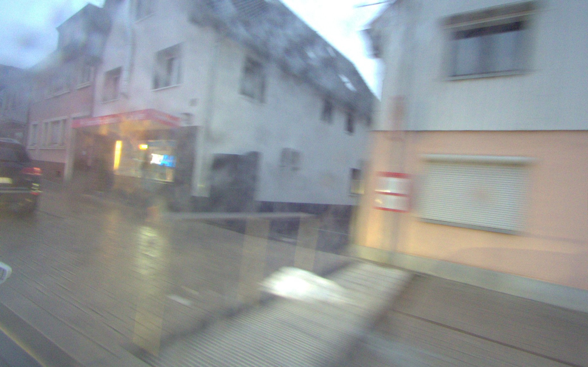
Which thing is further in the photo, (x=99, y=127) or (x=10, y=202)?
(x=99, y=127)

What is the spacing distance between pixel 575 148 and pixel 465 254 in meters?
2.39

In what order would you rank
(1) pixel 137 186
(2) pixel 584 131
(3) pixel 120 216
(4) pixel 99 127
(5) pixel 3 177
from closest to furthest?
(2) pixel 584 131 < (5) pixel 3 177 < (3) pixel 120 216 < (1) pixel 137 186 < (4) pixel 99 127

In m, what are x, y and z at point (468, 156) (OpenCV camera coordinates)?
(3.23, -0.64, 5.65)

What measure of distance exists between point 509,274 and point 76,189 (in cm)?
1703

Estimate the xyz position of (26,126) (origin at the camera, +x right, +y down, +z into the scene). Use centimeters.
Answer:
(-1910, -448, 2144)

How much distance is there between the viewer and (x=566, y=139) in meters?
4.96

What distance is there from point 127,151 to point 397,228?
34.2 feet

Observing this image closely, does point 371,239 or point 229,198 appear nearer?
point 371,239

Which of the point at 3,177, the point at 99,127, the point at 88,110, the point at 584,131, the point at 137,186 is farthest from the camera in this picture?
the point at 88,110

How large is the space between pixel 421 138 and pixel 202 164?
5.95 meters

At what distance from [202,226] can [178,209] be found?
4.22 ft

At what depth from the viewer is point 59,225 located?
656cm

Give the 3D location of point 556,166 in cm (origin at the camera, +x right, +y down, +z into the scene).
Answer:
(434, -41, 503)

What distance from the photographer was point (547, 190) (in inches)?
200

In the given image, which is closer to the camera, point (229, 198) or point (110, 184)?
point (229, 198)

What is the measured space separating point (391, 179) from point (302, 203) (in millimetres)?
7152

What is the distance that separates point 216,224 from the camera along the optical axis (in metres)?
8.89

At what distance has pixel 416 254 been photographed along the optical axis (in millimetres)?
6109

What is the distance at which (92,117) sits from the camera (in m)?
13.6

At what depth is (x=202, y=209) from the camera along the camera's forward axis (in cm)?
899

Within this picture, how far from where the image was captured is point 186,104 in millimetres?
9129

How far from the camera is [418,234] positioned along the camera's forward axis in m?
6.10
